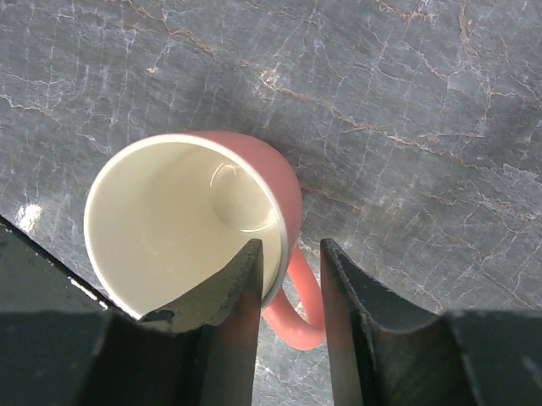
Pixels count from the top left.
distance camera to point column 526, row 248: 8 in
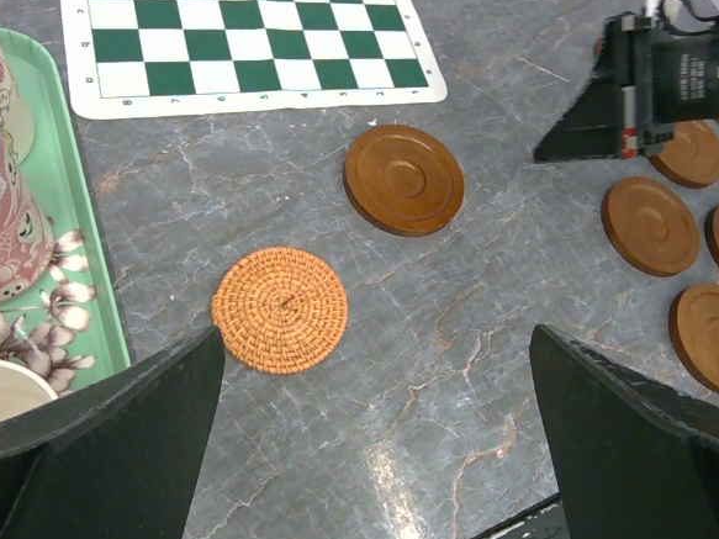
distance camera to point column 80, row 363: 14 in
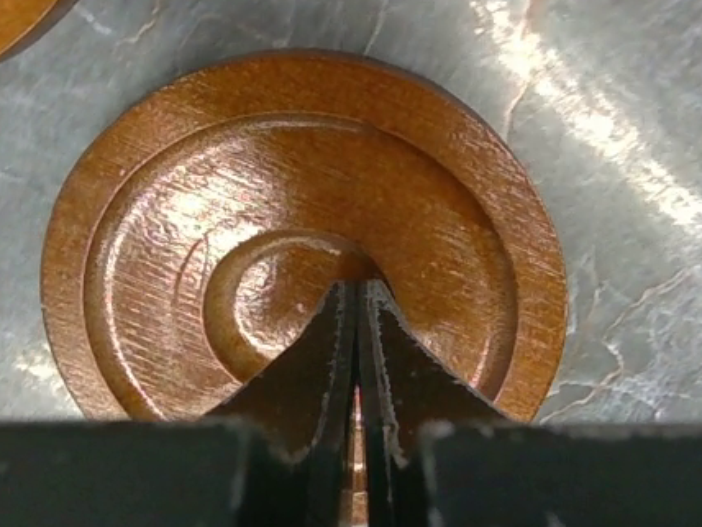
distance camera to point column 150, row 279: 6 in
